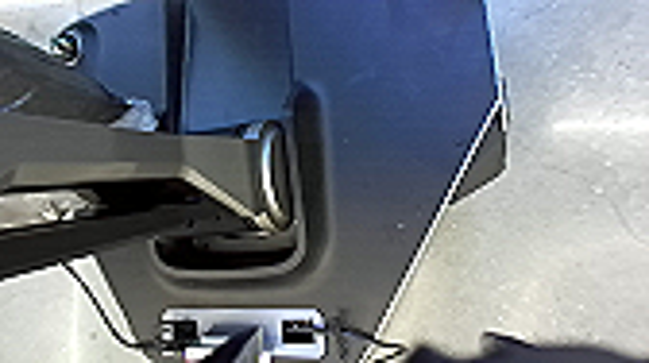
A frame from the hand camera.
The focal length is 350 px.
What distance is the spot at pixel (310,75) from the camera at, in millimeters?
411mm from the camera.
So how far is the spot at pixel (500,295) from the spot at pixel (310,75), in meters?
Around 0.502m, point to point.
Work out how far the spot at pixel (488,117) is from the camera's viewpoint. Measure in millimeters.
About 360mm from the camera.
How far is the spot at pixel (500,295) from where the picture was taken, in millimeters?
610mm, roughly.
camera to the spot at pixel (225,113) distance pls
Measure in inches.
Maybe 18.3in.
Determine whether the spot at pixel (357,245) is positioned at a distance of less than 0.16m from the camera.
no
